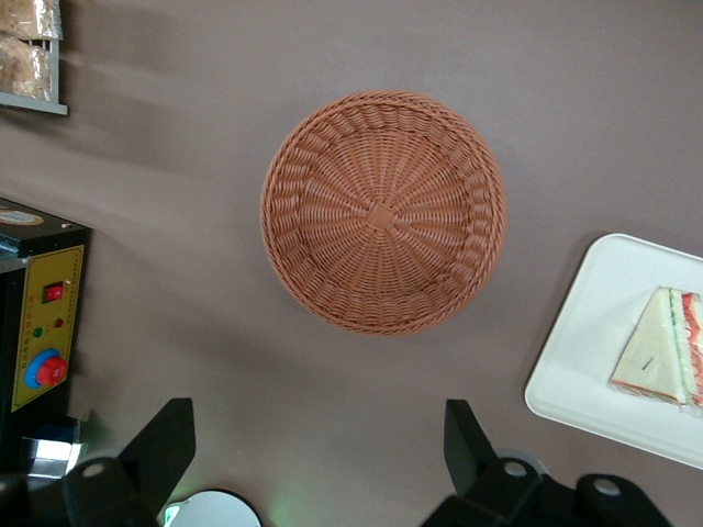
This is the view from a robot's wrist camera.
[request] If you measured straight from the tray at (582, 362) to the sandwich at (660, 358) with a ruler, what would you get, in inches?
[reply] 3.4 inches
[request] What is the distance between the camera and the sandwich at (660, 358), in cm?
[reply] 51.9 centimeters
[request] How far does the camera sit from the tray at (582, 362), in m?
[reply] 0.567 meters
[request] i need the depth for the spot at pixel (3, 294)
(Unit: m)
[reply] 0.507 meters
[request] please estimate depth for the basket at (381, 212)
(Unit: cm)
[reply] 54.7 centimeters
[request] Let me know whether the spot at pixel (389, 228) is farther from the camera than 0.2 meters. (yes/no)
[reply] Yes
